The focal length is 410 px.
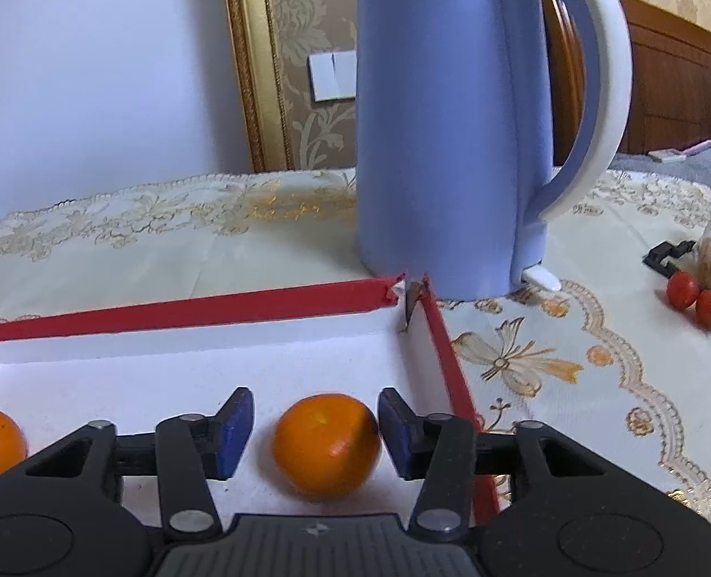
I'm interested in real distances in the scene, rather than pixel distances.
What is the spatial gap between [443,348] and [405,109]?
5.33 inches

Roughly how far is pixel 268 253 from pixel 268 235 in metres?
0.034

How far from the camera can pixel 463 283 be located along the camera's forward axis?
269 millimetres

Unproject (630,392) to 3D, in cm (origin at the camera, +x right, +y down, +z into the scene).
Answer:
(15.4, 5.6, 19.3)

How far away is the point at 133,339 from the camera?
232 mm

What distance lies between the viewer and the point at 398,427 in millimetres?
108

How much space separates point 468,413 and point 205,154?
2.663 feet

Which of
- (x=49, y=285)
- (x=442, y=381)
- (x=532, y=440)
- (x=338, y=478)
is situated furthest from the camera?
(x=49, y=285)

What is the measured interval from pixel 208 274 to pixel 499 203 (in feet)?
0.726

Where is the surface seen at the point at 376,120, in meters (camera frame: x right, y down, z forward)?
(0.015, -0.104, 0.248)

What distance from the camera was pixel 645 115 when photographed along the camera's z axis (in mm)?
786

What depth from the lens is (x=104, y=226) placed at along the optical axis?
1.405 ft

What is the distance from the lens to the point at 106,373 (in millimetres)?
223

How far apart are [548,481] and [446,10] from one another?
22.3 centimetres

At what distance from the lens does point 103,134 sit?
0.725 meters

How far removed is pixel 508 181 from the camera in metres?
0.234

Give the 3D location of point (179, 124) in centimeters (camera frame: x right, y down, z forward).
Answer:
(-35.3, -33.9, 76.2)

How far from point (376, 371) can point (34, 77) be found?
92.7cm

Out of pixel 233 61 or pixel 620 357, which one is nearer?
pixel 620 357

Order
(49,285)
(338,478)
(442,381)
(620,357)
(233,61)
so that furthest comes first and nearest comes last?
(233,61), (49,285), (620,357), (442,381), (338,478)

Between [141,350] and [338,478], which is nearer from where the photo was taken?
[338,478]

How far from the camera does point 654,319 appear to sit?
0.242 metres

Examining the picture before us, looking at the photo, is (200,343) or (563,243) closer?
(200,343)
